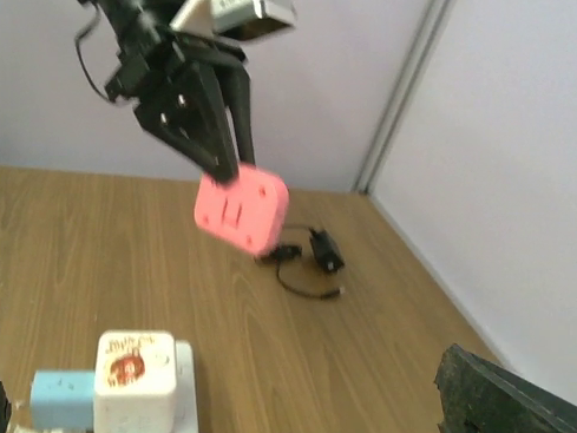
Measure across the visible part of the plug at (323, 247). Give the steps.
Real size ≈ 6.0 cm
Edges: (316, 231), (334, 272)
Size in the image = √((334 − 316)² + (272 − 231)²) = 45 px
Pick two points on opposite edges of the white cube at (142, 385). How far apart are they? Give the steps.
Real size ≈ 5.4 cm
Edges: (94, 385), (176, 385)
Size in the image = 176 − 94 = 82 px
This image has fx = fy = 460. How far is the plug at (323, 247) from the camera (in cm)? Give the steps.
Depth = focal length × real size / size in the image = 460 × 6.0 / 45 = 61.3 cm
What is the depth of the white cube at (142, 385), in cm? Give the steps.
Depth = focal length × real size / size in the image = 460 × 5.4 / 82 = 30.3 cm
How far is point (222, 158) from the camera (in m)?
0.314
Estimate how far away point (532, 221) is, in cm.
52.7
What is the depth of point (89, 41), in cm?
65.0
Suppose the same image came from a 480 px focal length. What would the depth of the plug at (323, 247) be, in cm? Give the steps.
Depth = focal length × real size / size in the image = 480 × 6.0 / 45 = 64.0 cm
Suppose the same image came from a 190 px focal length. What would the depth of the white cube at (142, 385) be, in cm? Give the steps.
Depth = focal length × real size / size in the image = 190 × 5.4 / 82 = 12.5 cm
